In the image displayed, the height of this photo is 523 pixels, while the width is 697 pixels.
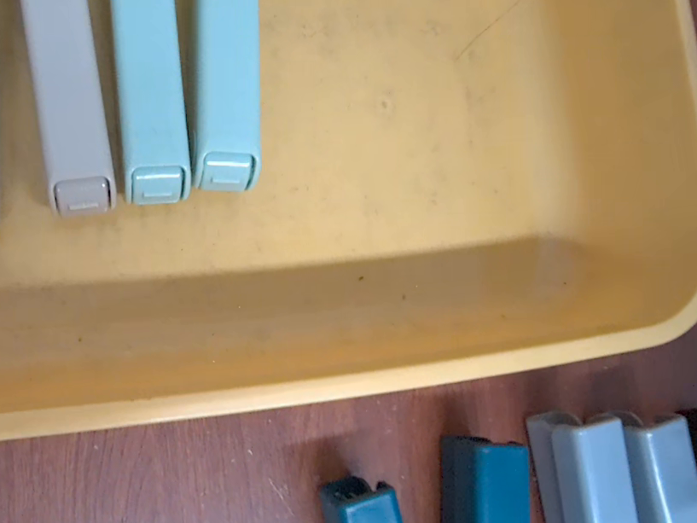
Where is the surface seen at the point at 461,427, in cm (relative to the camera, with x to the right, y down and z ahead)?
(5.2, 7.7, 30.5)

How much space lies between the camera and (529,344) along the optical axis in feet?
0.819

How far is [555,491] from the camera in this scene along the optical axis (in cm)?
30.7

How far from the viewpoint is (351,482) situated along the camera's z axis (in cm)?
26.6

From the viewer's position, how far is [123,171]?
0.238 meters

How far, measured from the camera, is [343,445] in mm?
277

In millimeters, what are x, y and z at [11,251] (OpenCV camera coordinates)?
(-143, -4, 219)

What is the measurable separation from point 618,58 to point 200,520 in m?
0.282

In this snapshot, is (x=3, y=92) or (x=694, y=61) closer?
(x=3, y=92)

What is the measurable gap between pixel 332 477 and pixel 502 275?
13.1cm

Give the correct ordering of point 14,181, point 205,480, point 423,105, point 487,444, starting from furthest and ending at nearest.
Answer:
point 423,105 → point 487,444 → point 205,480 → point 14,181

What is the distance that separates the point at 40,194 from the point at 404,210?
0.176 metres

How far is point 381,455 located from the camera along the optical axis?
28.4 centimetres

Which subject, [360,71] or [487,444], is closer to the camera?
[487,444]

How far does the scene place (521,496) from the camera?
277 mm

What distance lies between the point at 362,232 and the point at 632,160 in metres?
0.129

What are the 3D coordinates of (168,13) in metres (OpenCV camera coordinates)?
(-0.074, -0.096, 0.228)

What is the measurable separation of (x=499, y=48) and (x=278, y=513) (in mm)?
254

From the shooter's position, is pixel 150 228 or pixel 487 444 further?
pixel 487 444

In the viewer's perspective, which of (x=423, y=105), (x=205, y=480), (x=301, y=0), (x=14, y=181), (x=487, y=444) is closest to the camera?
(x=14, y=181)

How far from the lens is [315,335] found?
273mm

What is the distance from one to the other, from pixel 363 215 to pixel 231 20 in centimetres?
10.7

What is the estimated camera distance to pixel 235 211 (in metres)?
0.266
